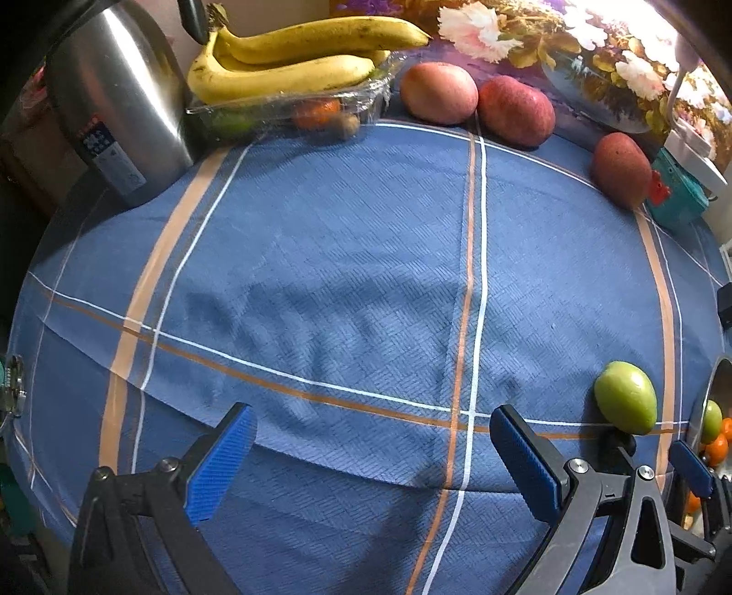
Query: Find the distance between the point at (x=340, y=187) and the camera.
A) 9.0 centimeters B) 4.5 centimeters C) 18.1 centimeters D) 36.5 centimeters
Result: C)
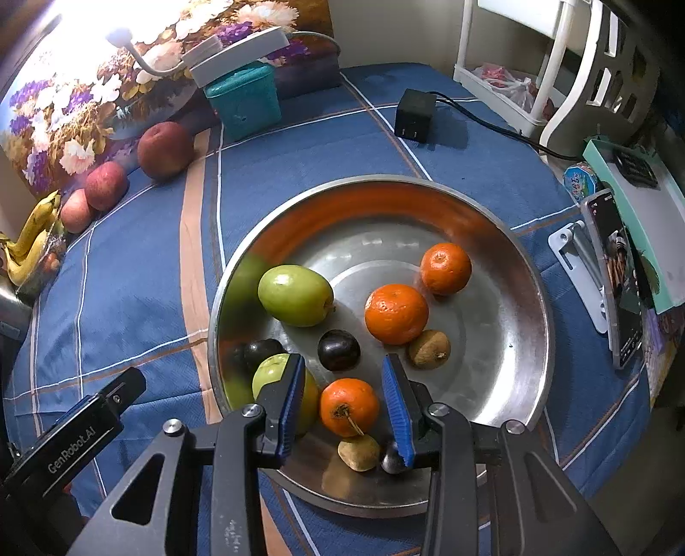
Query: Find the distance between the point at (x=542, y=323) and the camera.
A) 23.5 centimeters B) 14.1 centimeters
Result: B)
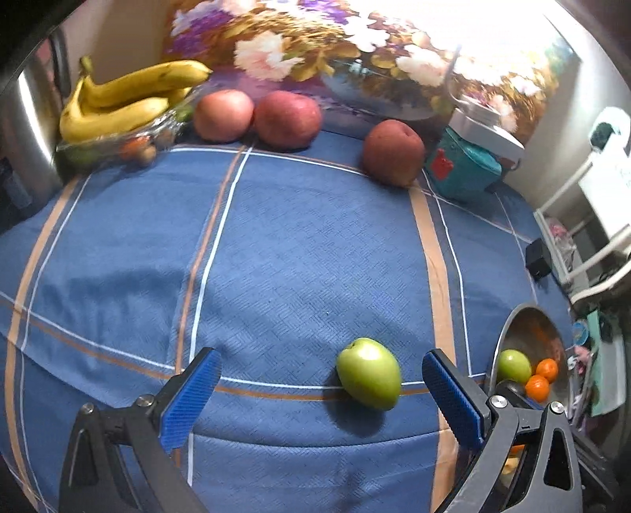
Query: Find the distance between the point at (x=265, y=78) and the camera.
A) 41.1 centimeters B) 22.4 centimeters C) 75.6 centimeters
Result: B)
